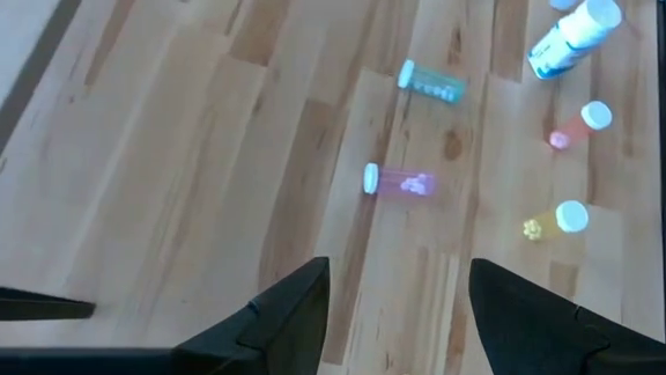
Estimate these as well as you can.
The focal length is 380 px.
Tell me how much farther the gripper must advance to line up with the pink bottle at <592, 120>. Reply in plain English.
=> Approximately 260 millimetres.
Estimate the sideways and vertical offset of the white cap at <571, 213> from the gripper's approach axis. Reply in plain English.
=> The gripper should go 158 millimetres to the right and 54 millimetres down.
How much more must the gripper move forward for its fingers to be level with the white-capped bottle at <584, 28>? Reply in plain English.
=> 303 millimetres.
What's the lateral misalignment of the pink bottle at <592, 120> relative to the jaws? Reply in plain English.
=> Just about 195 millimetres to the right.
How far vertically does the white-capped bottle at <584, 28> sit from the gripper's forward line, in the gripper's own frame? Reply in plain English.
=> 100 millimetres up in the wrist view.
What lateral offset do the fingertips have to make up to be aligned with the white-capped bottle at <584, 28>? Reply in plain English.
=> About 194 millimetres to the right.
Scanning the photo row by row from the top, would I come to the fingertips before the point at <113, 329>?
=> Yes.
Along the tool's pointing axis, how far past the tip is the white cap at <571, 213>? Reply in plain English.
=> 201 millimetres.
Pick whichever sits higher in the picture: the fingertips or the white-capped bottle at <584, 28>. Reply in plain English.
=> The white-capped bottle at <584, 28> is higher in the picture.
